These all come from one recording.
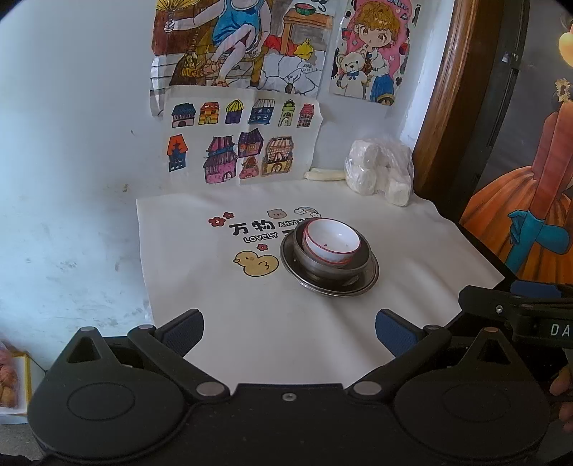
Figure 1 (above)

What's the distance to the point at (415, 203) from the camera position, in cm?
73 centimetres
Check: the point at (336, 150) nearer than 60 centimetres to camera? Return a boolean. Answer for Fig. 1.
False
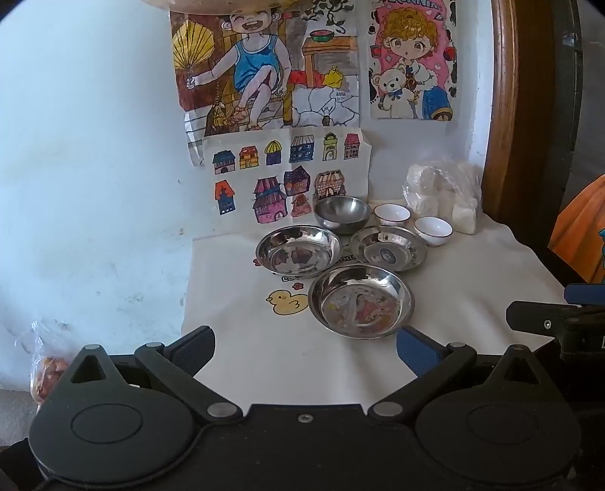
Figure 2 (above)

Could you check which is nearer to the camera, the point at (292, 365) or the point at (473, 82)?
The point at (292, 365)
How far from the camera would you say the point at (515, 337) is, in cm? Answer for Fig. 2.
37 centimetres
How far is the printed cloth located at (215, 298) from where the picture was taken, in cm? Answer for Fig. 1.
37 centimetres
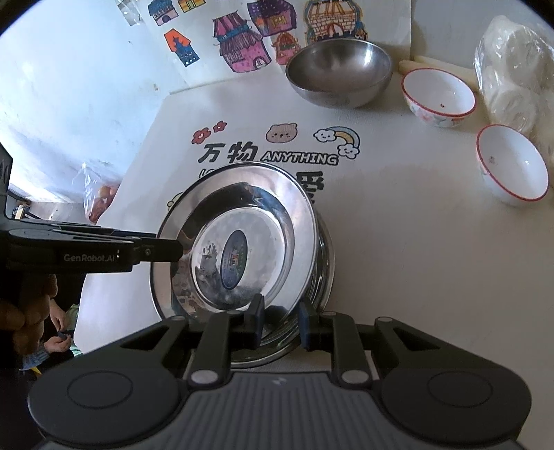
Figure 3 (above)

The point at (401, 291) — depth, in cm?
19 centimetres
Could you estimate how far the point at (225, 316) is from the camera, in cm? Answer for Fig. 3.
9 centimetres
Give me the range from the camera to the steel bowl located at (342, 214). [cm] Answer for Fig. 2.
65 centimetres
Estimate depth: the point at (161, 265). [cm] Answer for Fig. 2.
67 centimetres
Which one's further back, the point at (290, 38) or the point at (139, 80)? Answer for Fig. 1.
The point at (290, 38)
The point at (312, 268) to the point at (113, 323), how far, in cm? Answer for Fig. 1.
70 centimetres
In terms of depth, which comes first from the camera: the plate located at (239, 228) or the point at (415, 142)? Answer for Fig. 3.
The plate located at (239, 228)
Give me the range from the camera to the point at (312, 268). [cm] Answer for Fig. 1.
39 centimetres
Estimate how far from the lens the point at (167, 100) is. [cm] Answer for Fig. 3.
42 centimetres
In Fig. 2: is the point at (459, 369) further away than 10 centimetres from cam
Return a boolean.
False
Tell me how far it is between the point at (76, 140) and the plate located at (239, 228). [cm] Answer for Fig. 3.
92 centimetres
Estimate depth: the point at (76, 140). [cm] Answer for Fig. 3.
67 centimetres
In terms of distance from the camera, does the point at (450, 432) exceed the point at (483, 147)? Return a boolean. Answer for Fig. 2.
False
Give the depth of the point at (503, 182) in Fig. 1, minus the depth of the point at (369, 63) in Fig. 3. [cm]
44 centimetres
